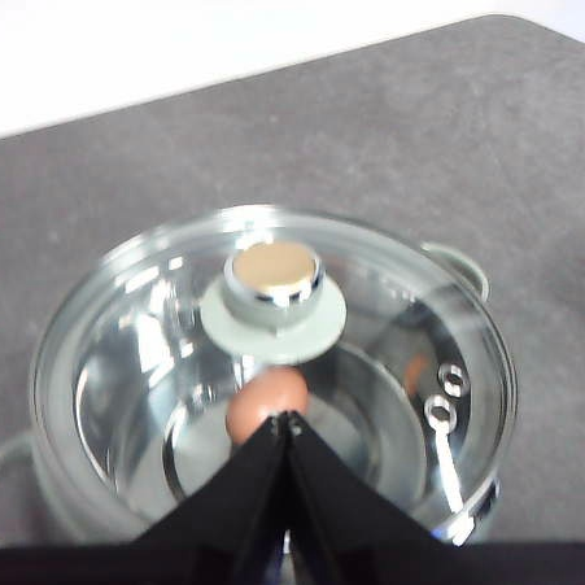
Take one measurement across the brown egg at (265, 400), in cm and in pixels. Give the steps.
Actual size ≈ 4.6 cm
Endpoints: (226, 420), (305, 381)
Apparent size = √((305 - 226)² + (420 - 381)²) = 88 px
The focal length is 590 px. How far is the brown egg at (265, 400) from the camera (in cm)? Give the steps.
Depth = focal length × actual size / apparent size = 590 × 4.6 / 88 = 30.8 cm
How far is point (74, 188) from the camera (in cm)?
64.4
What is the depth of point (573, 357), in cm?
48.0
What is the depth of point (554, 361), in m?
0.477
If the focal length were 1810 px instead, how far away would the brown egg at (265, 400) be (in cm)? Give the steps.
Depth = focal length × actual size / apparent size = 1810 × 4.6 / 88 = 94.6 cm
